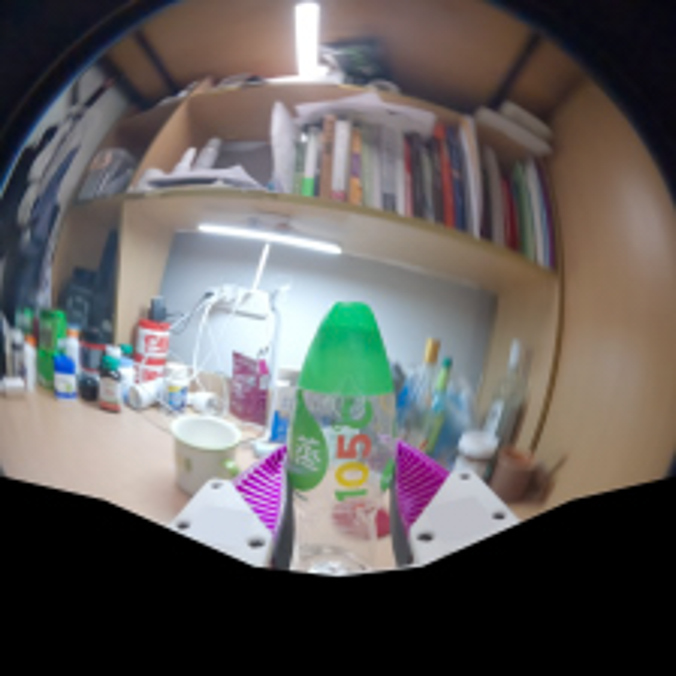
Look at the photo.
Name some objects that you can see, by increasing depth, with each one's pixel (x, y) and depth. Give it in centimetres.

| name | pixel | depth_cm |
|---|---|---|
| white enamel mug | [224, 472] | 27.0 |
| brown cup | [517, 475] | 33.2 |
| book | [469, 146] | 38.3 |
| white lidded jar | [475, 448] | 39.4 |
| book | [490, 161] | 40.9 |
| book | [342, 134] | 41.1 |
| book | [460, 206] | 41.4 |
| book | [387, 137] | 43.9 |
| clear glass bottle | [508, 396] | 46.7 |
| purple package | [245, 390] | 56.2 |

